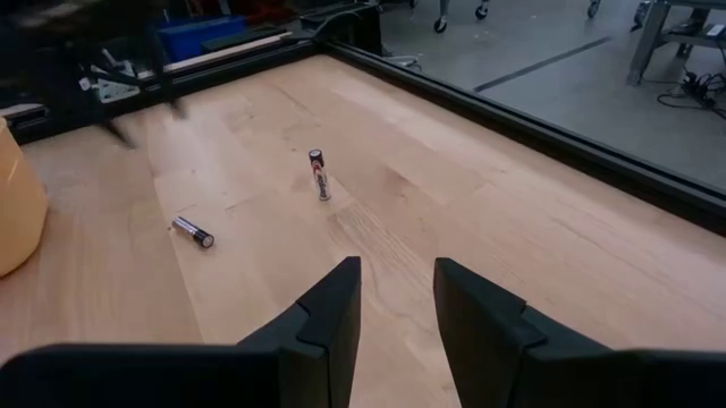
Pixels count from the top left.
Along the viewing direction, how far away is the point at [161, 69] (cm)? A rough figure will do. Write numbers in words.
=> twenty-two centimetres
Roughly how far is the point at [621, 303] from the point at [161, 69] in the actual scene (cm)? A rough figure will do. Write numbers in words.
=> thirty centimetres
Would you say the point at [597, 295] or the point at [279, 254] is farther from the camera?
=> the point at [279, 254]
